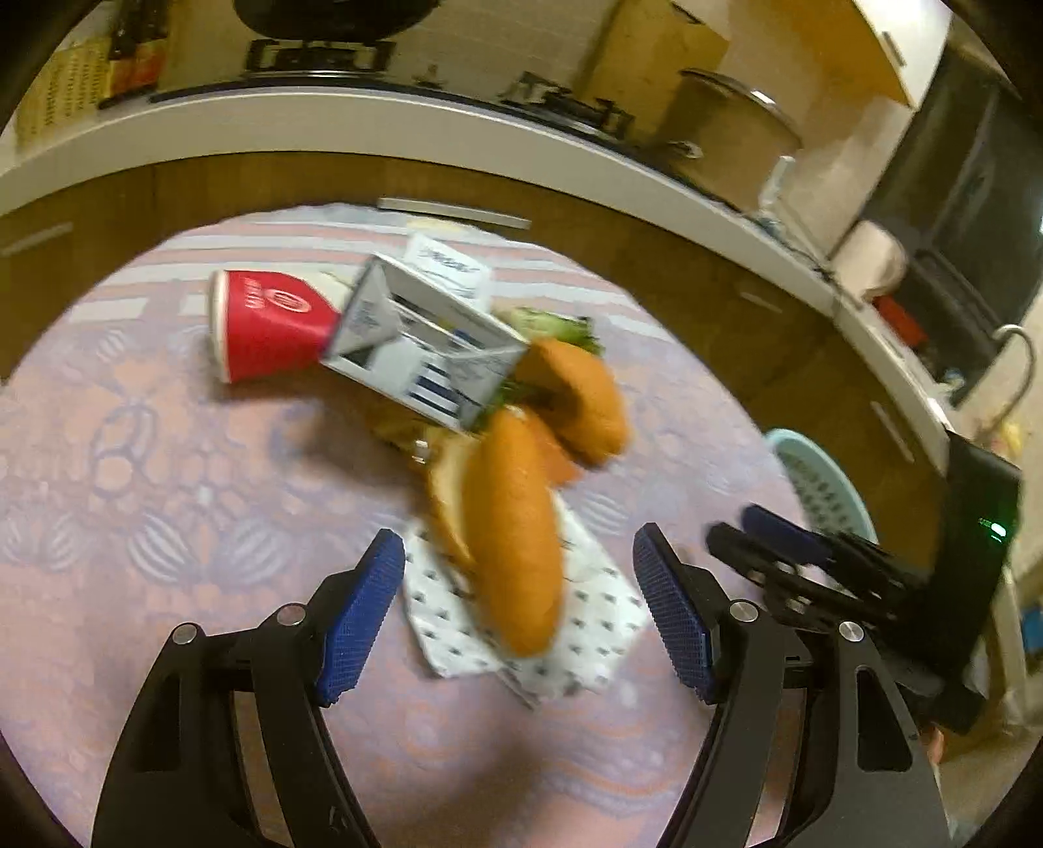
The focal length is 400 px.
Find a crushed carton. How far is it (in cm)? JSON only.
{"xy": [418, 340], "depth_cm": 11.8}
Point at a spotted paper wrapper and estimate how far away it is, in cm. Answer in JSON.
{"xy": [587, 627], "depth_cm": 14.1}
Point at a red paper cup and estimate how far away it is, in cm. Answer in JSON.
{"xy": [268, 327], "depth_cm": 13.3}
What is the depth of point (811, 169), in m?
0.790
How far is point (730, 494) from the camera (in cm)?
23.7
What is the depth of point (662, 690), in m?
0.143
